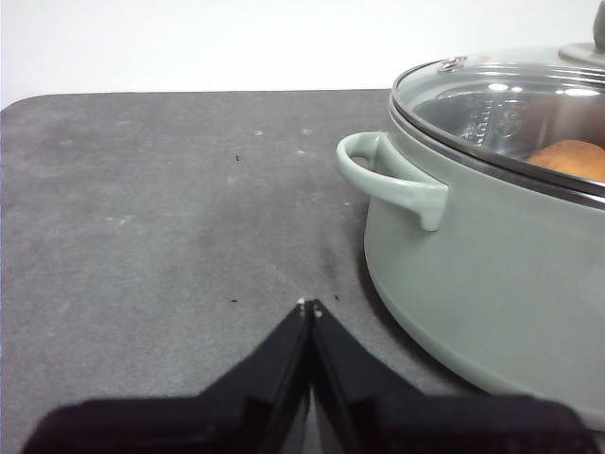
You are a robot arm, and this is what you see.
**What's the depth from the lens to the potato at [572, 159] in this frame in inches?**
I'd say 11.7 inches.

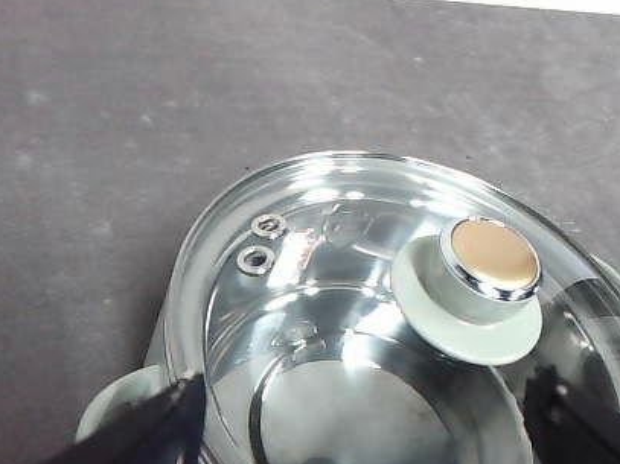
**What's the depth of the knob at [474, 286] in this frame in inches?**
I'd say 10.3 inches.

